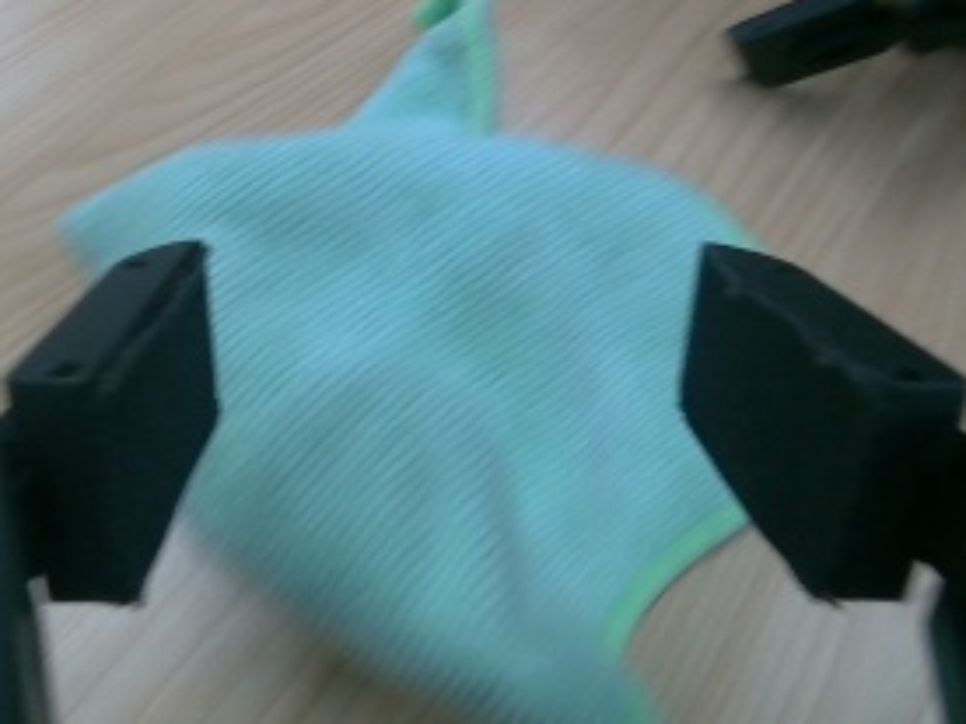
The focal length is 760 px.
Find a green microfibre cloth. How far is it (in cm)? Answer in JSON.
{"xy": [449, 341], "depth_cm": 18.8}
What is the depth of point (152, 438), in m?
0.08
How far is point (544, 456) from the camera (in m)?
0.18
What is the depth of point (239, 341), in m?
0.18
